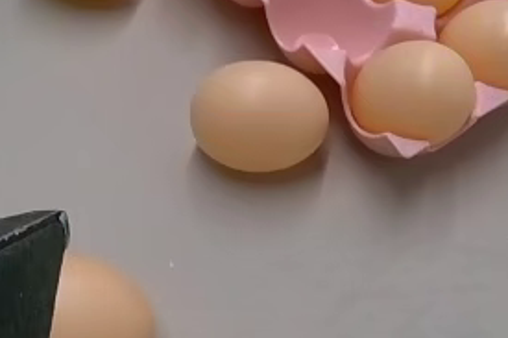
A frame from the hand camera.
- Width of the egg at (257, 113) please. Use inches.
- 1.8 inches
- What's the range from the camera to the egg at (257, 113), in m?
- 0.240 meters
